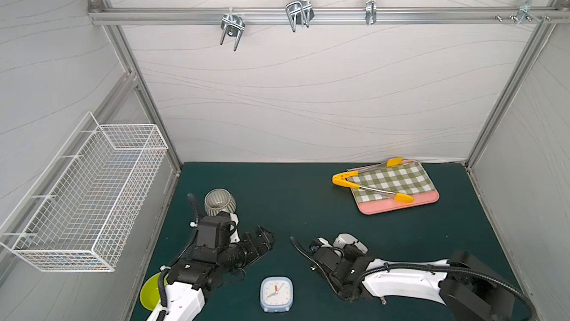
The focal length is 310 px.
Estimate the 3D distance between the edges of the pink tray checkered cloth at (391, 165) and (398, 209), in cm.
19.9
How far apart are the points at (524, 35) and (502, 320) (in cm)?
84.8
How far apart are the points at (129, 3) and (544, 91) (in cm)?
118.0
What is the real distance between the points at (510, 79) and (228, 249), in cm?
100.2
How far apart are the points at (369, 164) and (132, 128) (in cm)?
77.5
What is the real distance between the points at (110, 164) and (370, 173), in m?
0.842
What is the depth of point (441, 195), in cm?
113.9
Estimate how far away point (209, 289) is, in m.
0.569
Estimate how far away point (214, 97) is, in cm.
104.0
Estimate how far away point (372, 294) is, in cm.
63.4
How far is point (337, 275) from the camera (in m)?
0.695
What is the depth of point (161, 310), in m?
0.481
